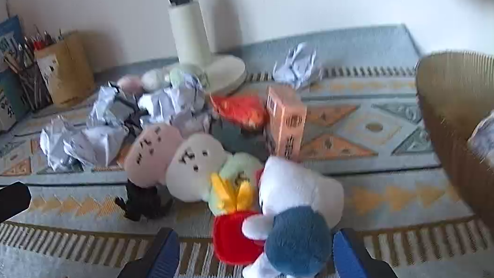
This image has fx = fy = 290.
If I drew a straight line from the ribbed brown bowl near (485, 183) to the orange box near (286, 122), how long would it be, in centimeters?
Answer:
approx. 14.4 centimeters
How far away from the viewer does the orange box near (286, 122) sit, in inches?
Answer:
approx. 8.5 inches
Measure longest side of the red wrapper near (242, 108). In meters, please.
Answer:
approx. 0.047 meters
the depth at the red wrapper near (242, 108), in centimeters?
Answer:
approx. 24.0 centimeters
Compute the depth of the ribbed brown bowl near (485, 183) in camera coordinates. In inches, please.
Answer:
approx. 4.3 inches
